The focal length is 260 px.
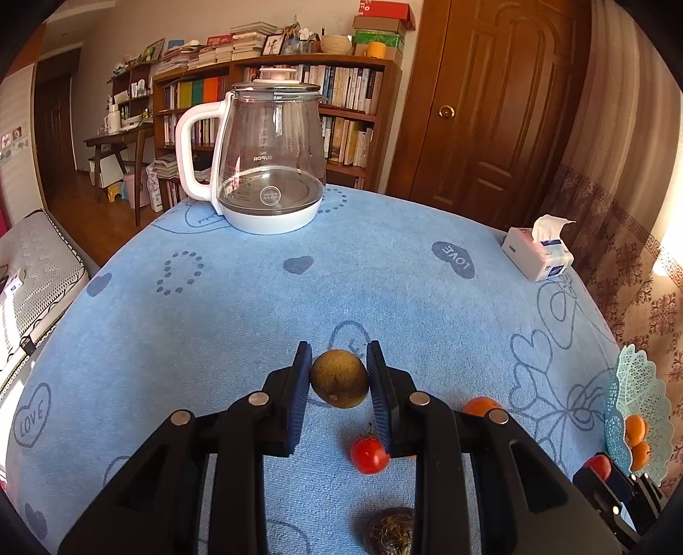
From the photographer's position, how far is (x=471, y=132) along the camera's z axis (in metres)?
0.984

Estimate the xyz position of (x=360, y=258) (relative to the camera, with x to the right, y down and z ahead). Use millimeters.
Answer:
(25, -27, 305)

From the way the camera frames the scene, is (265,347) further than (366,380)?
Yes

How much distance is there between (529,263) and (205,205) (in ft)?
1.664

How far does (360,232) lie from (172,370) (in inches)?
10.93

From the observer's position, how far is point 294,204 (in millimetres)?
304

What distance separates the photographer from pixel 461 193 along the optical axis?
46.12 inches

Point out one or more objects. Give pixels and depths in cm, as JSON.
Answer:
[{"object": "brownish-green round fruit", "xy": [340, 379], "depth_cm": 10.9}]

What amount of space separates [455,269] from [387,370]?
26.7 centimetres

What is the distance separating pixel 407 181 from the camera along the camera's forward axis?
1.254 meters

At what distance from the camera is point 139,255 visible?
0.243 m

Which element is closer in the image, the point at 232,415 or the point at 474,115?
the point at 232,415

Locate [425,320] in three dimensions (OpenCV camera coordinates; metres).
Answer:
(0.085, 0.038, 0.247)

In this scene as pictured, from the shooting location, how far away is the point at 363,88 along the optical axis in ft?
2.978

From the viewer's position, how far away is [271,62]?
2.966ft

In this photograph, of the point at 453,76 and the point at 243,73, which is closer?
the point at 453,76

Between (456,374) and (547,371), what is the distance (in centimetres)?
12.7

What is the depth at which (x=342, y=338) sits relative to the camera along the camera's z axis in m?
0.222
